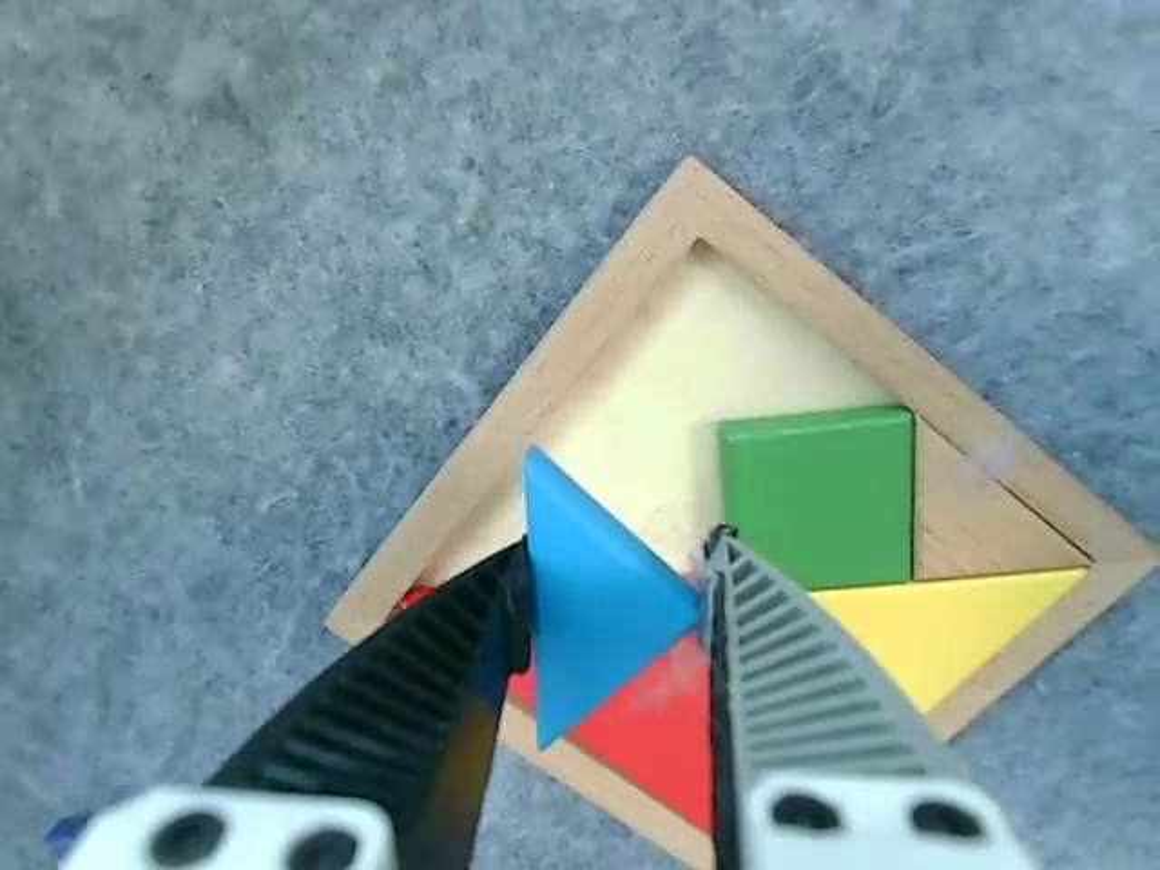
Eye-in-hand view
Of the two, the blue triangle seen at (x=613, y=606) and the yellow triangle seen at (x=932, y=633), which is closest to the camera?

The blue triangle

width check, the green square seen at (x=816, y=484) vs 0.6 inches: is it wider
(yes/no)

Yes

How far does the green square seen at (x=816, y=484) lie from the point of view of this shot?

6.1 inches

